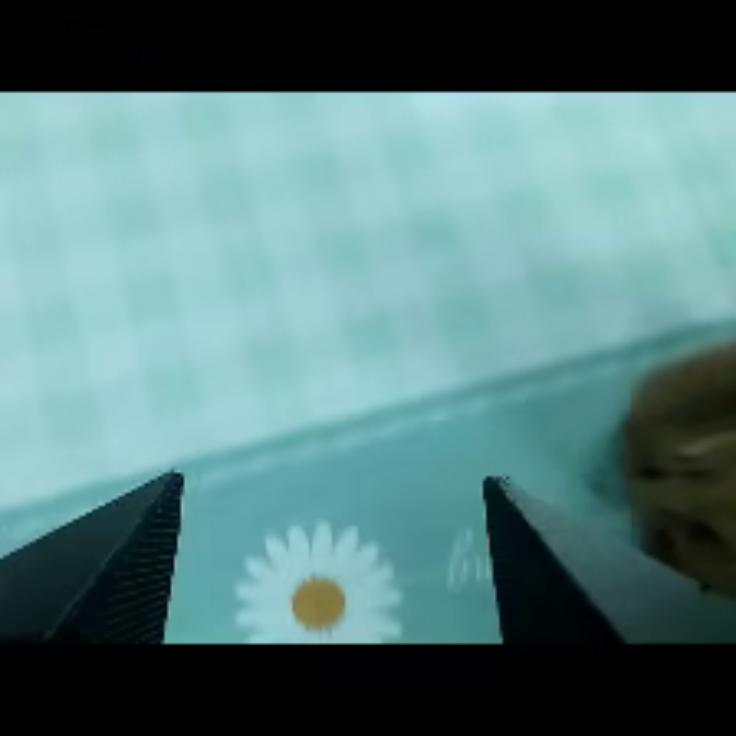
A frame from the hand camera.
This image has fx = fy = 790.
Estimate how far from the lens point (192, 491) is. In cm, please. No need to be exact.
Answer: I'd say 58 cm.
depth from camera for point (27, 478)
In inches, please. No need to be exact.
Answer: The camera is 23 in from point (27, 478).
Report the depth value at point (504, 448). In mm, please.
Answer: It's 601 mm away.
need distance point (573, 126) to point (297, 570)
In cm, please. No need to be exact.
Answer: 44 cm
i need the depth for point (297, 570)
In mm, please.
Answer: Somewhere near 570 mm.
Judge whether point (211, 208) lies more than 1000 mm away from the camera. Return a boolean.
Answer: False
